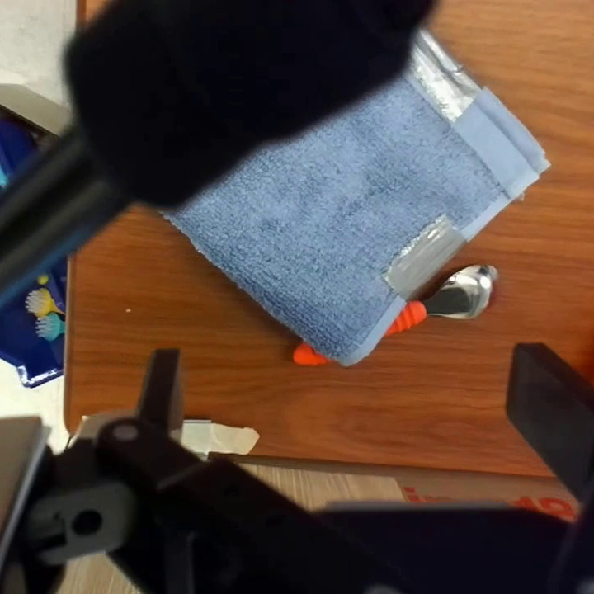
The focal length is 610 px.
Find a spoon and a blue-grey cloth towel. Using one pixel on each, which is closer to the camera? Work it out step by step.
Spoon: pixel (460, 299), depth ≈ 35.6 cm
Blue-grey cloth towel: pixel (306, 221), depth ≈ 31.0 cm
Depths: 31.0 < 35.6
Answer: blue-grey cloth towel
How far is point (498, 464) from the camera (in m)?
0.41
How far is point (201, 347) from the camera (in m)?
0.37
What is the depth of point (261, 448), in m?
0.39
